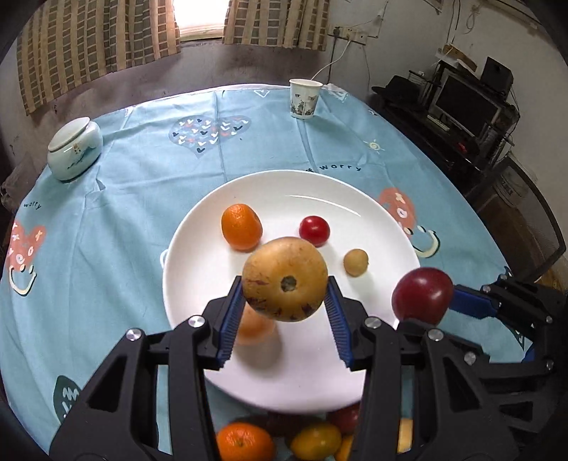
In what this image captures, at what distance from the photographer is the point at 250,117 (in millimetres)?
416

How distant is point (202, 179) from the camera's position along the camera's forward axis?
289 mm

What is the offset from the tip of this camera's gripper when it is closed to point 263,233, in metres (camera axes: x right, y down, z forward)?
(-0.022, -0.025, 0.108)

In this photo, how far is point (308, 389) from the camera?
0.140m

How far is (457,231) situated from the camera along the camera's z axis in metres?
0.279

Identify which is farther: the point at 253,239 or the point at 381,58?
the point at 381,58

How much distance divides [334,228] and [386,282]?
8.8 cm

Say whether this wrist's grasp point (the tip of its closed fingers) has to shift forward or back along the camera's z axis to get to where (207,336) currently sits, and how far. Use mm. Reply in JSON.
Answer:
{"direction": "back", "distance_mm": 59}

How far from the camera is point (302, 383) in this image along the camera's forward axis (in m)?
0.147

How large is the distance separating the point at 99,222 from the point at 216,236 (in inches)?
7.20

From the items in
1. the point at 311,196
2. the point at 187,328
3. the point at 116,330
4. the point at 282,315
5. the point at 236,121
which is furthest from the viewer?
the point at 236,121

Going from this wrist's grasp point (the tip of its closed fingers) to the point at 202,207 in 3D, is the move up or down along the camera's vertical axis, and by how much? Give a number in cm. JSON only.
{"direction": "up", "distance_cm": 5.4}

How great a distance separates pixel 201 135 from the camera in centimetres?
36.5

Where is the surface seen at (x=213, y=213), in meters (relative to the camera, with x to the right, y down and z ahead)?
(-0.075, -0.012, 0.225)

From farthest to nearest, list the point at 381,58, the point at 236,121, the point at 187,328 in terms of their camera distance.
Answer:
1. the point at 381,58
2. the point at 236,121
3. the point at 187,328

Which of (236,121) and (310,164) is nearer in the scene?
(310,164)

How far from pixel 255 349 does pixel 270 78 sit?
113.4cm

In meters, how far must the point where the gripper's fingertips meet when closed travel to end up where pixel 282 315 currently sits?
0.031

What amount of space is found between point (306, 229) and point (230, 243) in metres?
0.078

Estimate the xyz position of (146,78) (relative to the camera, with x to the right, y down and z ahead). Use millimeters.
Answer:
(-633, -676, 678)

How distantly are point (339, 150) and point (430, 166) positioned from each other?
0.209 m

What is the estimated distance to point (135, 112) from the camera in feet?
1.340

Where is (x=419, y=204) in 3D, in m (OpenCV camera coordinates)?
(0.223, -0.034, 0.308)

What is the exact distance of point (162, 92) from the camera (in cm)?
77.3

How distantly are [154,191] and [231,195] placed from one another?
127 millimetres

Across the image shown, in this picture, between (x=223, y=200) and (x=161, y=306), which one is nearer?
(x=161, y=306)

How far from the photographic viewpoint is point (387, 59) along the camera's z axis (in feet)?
3.047
